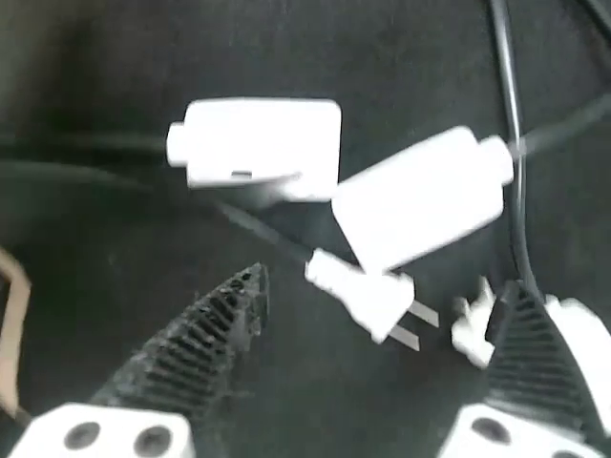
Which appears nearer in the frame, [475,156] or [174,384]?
[174,384]

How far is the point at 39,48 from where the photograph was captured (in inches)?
5.83

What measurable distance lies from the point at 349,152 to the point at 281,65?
0.038 meters

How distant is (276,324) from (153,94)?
0.098 meters

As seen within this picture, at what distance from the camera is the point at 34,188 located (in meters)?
0.160

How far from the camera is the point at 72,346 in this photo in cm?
17.7

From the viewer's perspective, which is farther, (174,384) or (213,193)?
(213,193)

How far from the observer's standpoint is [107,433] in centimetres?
7.2

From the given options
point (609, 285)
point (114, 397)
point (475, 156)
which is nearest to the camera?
point (114, 397)

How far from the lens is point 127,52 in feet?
0.485

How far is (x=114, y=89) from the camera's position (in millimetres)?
151

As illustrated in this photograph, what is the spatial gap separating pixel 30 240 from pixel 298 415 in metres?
0.128

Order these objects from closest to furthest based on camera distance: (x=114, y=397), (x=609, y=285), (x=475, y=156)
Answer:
1. (x=114, y=397)
2. (x=475, y=156)
3. (x=609, y=285)

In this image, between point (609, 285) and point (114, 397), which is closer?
point (114, 397)

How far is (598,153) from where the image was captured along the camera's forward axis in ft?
0.506

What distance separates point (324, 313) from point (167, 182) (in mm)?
78

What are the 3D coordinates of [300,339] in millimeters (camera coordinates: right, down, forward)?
(0, 47, 175)

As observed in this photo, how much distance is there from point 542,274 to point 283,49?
0.127 m

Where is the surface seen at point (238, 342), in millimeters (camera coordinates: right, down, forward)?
(-14, 28, 102)

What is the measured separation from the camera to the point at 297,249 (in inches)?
6.50

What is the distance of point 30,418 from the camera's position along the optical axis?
185 millimetres

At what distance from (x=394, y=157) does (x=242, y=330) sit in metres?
0.084

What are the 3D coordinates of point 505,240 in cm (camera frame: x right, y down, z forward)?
(7.7, 0.7, 16.3)
